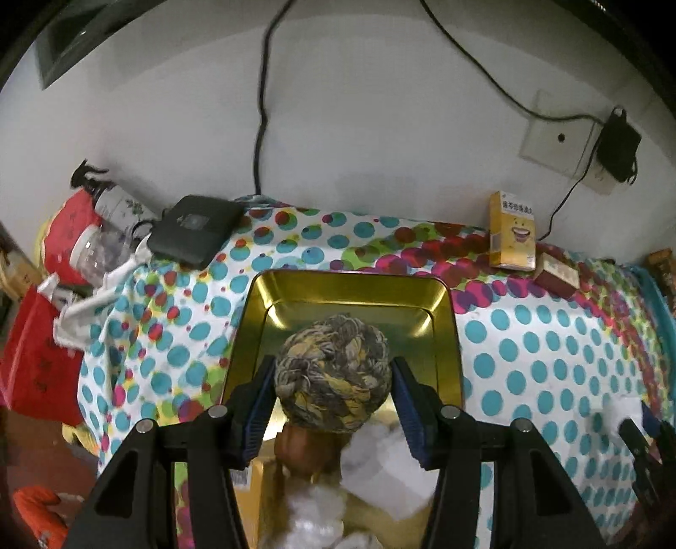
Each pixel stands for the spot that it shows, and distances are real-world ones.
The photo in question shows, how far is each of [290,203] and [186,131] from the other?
17.0 cm

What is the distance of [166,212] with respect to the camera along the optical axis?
32.0cm

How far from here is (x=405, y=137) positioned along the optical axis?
22.2cm

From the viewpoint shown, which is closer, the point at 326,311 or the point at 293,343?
the point at 293,343

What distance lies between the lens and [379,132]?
0.223 m

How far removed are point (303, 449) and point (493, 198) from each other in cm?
31.0

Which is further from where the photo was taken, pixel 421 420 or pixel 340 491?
pixel 340 491

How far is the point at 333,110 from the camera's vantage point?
209mm

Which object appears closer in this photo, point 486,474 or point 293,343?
point 293,343

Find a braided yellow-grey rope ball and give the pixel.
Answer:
[332,371]

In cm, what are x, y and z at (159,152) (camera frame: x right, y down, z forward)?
(-23.8, -19.0, 25.7)

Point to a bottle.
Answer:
(108, 199)

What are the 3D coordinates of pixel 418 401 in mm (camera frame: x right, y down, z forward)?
(30, 39, 83)

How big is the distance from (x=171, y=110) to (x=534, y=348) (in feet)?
1.580

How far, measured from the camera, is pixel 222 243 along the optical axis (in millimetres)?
286

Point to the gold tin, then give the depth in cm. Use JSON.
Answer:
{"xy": [351, 283], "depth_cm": 20.5}

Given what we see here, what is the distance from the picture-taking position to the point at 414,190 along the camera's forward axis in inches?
10.76

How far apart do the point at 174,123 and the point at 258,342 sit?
28.1 cm

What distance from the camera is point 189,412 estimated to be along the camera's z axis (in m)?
0.185

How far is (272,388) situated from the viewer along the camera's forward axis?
10.3 centimetres
